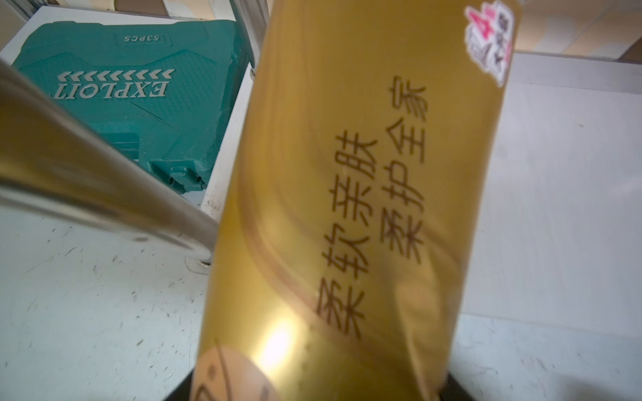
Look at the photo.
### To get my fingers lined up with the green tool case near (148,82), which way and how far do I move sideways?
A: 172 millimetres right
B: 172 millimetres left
B

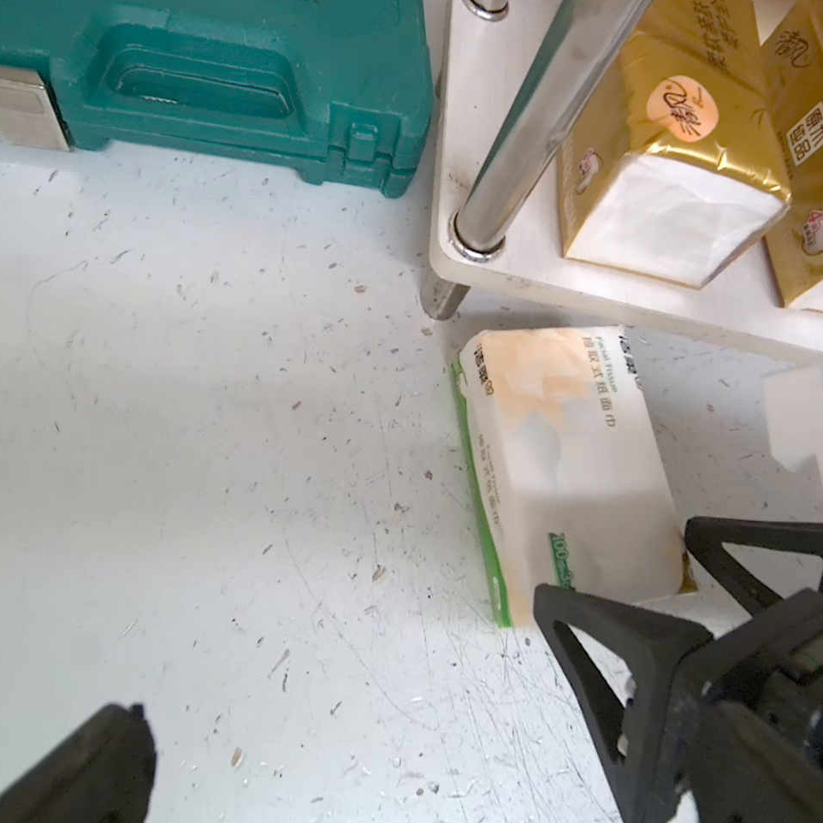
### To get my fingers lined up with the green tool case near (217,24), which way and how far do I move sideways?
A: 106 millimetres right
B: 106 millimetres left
B

